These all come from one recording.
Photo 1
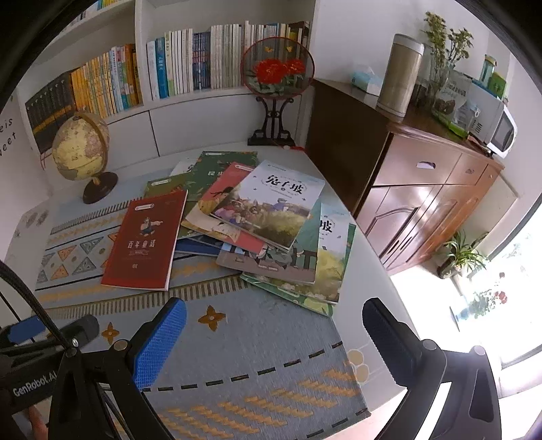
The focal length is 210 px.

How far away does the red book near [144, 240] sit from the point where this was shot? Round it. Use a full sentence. In camera coordinates, the red book near [144, 240] has a depth of 36 cm.
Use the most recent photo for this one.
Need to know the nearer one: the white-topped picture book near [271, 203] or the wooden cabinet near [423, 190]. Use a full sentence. Looking at the white-topped picture book near [271, 203] and the wooden cabinet near [423, 190], what sits nearer the lens is the white-topped picture book.
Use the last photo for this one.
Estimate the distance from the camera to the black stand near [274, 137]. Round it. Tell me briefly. The black stand near [274, 137] sits 62 cm from the camera.
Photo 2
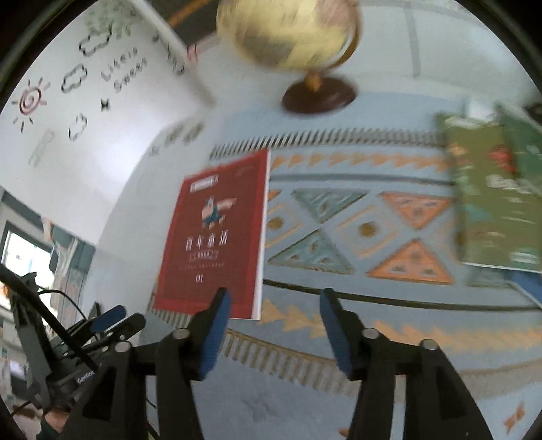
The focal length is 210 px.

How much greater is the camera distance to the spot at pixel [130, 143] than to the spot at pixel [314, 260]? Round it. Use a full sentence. Subtracting the depth of the spot at pixel [314, 260] from that of the spot at pixel [130, 143] gives 87 cm.
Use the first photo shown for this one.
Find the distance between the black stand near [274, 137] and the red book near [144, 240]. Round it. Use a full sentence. Measured in 3D, the distance from the black stand near [274, 137] to the red book near [144, 240] is 50 cm.
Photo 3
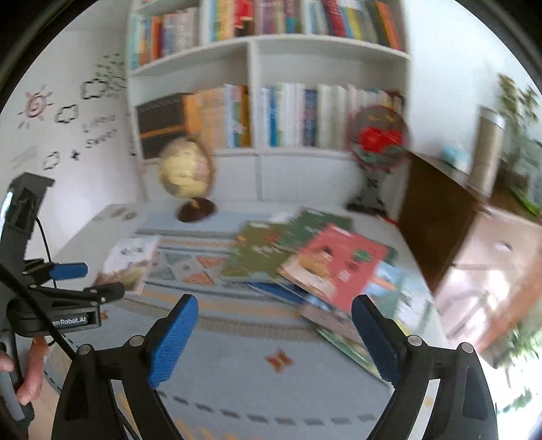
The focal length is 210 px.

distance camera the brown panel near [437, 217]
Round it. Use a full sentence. Judging by eye, the brown panel near [437, 217] is 41 cm from the camera.
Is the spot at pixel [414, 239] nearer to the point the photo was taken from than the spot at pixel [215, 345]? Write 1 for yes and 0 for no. 0
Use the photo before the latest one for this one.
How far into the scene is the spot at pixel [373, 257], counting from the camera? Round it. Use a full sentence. The range from the camera to the spot at pixel [373, 257] is 16 cm.
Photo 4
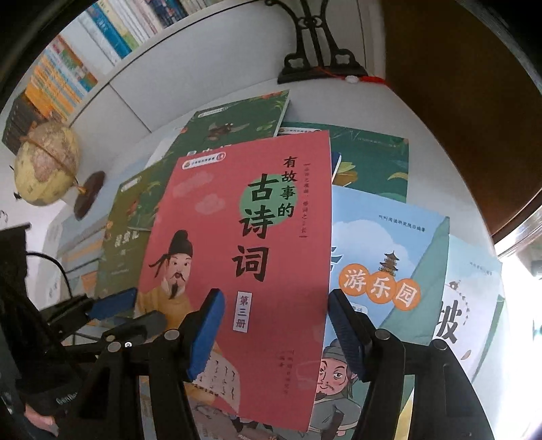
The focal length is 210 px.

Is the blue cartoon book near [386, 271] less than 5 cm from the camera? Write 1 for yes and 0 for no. 0
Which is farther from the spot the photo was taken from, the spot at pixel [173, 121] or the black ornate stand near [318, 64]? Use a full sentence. From the camera's viewpoint, the farther of the spot at pixel [173, 121] and the black ornate stand near [318, 64] is the spot at pixel [173, 121].
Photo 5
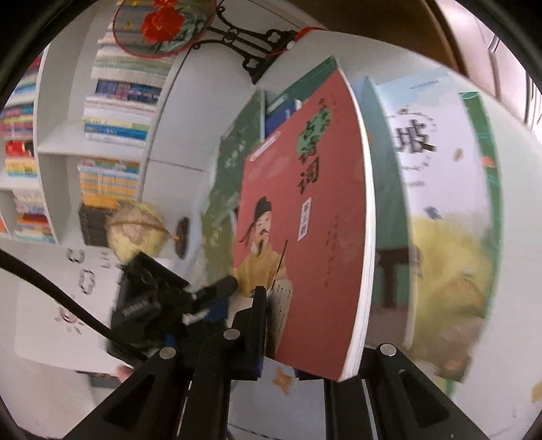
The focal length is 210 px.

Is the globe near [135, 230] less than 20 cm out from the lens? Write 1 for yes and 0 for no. 0
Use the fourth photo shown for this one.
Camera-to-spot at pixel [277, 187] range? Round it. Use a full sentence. Seen from the camera, the spot at pixel [277, 187] lies at a depth of 15 cm.
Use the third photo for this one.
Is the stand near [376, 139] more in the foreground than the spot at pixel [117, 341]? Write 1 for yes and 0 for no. 0
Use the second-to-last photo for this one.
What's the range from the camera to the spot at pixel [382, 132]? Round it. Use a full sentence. The spot at pixel [382, 132] lies at roughly 19 cm from the camera.
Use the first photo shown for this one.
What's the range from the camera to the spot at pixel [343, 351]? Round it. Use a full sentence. The camera sees the spot at pixel [343, 351] at a depth of 28 cm.
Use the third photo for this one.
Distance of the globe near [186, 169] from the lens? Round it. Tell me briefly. The depth of the globe near [186, 169] is 50 cm.
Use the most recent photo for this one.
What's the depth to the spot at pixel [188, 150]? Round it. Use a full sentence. In camera coordinates, the spot at pixel [188, 150] has a depth of 49 cm.
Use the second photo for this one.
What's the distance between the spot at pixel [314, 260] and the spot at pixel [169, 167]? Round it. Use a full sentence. A string stretched from the spot at pixel [314, 260] to the spot at pixel [169, 167] would measure 38 cm.
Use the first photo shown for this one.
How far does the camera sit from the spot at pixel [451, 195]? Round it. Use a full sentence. The photo places the spot at pixel [451, 195] at a depth of 62 cm.
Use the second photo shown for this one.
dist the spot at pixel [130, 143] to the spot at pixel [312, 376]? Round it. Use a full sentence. The distance of the spot at pixel [130, 143] from the spot at pixel [312, 376] is about 154 cm.
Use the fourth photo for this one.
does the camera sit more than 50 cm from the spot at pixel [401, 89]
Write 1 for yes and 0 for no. 0
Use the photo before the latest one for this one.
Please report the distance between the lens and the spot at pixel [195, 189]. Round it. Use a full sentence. The z-distance from the camera to the spot at pixel [195, 189] is 18 cm.
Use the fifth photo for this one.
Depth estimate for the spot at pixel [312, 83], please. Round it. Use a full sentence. The z-distance from the camera to the spot at pixel [312, 83] is 21 cm.
